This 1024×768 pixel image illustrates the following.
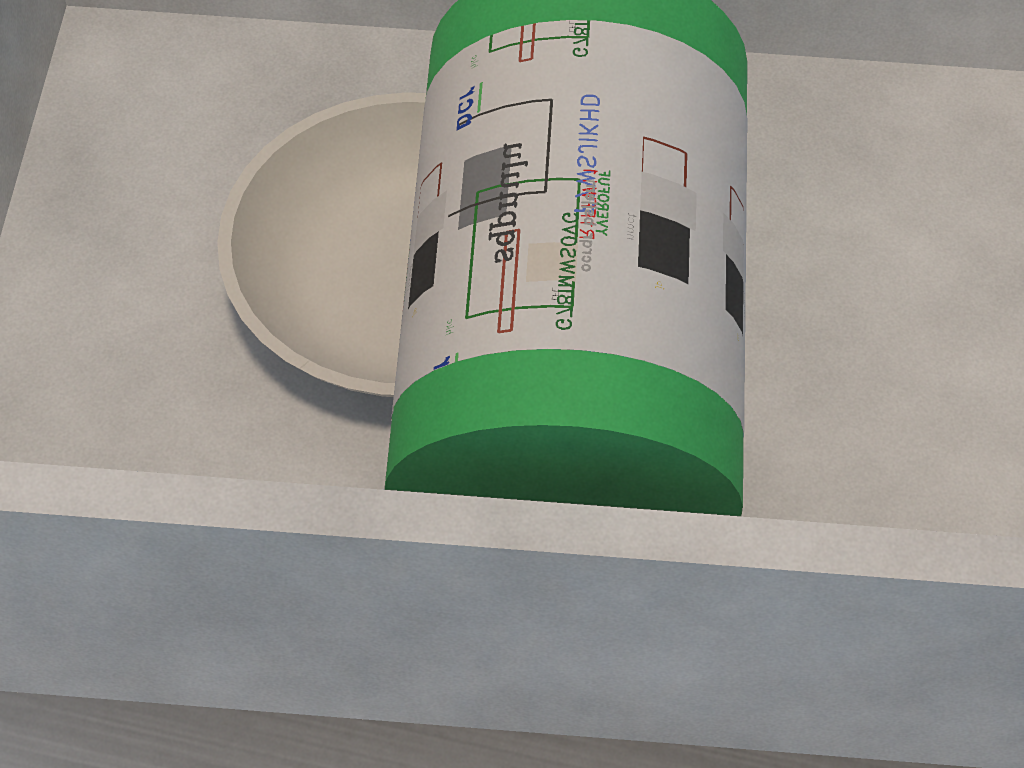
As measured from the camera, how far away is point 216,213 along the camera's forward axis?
1.507 ft

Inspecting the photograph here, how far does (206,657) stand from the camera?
0.372 meters

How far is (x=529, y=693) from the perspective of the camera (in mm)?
374

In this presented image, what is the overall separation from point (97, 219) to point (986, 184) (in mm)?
215

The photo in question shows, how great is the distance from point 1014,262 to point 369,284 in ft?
0.500

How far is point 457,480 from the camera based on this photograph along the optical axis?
0.354 metres

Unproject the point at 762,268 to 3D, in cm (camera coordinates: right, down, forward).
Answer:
(5.9, -2.7, 45.3)

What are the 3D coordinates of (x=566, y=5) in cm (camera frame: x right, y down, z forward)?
(1.1, -7.4, 37.4)

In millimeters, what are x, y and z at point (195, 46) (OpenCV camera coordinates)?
(-81, -86, 490)

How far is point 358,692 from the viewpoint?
1.246 feet

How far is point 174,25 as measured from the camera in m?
0.494

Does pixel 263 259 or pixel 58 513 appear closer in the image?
pixel 58 513

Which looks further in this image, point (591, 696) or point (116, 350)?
point (116, 350)

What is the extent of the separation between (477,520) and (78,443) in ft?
0.422

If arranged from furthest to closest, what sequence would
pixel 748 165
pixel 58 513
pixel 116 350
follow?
pixel 748 165, pixel 116 350, pixel 58 513

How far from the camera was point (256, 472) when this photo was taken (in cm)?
41.9

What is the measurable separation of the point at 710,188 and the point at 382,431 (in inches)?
3.97

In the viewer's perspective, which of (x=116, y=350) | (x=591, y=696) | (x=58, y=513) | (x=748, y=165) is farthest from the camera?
(x=748, y=165)

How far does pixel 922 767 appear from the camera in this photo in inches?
15.22

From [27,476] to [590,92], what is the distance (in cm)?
12.6

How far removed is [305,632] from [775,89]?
0.668 feet

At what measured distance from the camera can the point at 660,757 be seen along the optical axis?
38.7 centimetres
